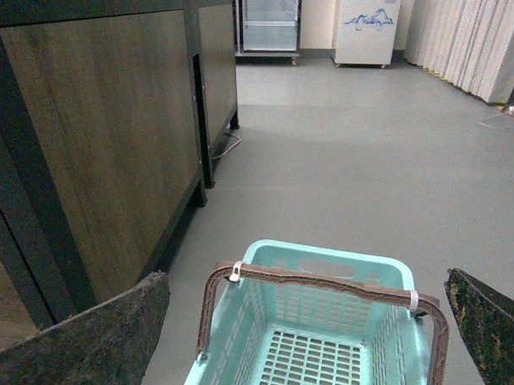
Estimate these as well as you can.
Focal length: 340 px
What lateral and vertical jog brings the TCP onto the line toward the brown handle?
Answer: Right 105 millimetres, down 191 millimetres
Measured only along the gripper's pointing direction, how far away from the fingertips is the brown handle?
Answer: 192 millimetres
